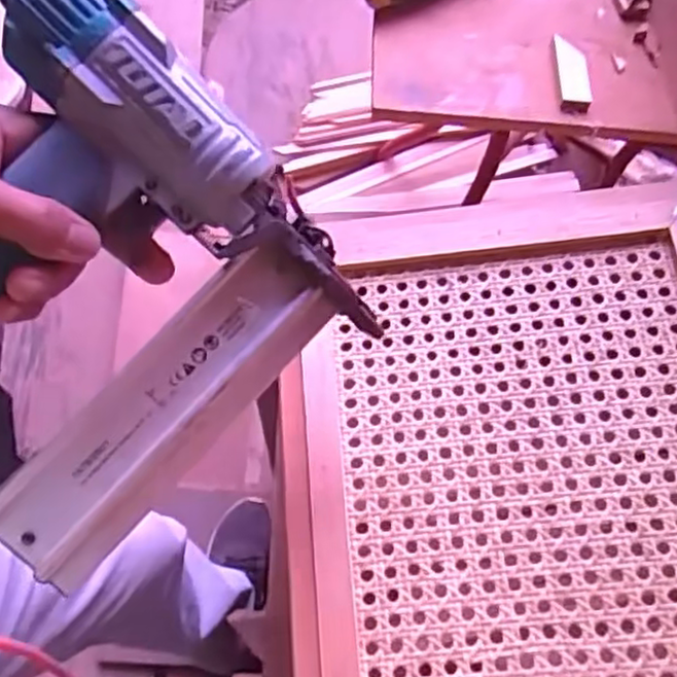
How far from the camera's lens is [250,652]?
3.324ft

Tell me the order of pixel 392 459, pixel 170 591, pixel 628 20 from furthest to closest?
pixel 170 591
pixel 628 20
pixel 392 459

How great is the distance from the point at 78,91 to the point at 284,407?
22.5cm

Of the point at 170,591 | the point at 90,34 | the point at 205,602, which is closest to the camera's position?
the point at 90,34

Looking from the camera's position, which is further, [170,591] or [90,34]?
[170,591]

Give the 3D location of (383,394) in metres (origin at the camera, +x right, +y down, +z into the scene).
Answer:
(0.029, 0.036, 0.458)

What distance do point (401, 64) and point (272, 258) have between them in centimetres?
25.5

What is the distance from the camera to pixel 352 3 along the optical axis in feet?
5.305

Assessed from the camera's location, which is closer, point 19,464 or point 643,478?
point 19,464

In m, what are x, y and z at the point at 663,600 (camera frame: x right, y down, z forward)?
(0.179, 0.145, 0.390)

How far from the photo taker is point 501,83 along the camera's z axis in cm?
52.8

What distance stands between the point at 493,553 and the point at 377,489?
0.077m

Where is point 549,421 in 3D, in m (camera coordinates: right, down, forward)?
(0.132, 0.052, 0.439)

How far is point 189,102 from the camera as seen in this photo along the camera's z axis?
33.7 cm

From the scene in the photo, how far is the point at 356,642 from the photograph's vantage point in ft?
1.311

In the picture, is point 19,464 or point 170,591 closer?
point 19,464

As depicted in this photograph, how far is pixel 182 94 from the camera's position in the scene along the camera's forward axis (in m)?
0.335

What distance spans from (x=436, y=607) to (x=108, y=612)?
40.7 cm

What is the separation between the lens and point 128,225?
35.8 centimetres

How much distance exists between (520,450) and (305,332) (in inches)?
6.33

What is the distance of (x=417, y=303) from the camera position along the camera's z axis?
48.2 centimetres

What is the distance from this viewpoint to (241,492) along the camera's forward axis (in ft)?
4.109

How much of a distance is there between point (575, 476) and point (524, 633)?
0.095 meters
